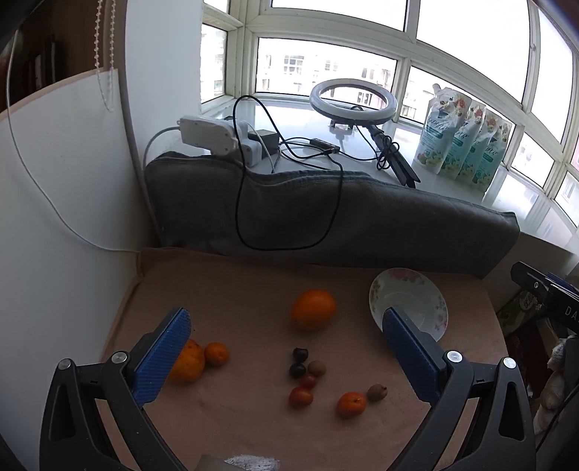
Which is nearer to us in this shot, the spot at (98, 210) or the spot at (198, 139)?
The spot at (98, 210).
Which is nearer to us in this shot, the spot at (233, 400) or the spot at (434, 70)?
The spot at (233, 400).
I'd like the distance from the camera to the spot at (470, 215). (in inches)
Approximately 14 inches.
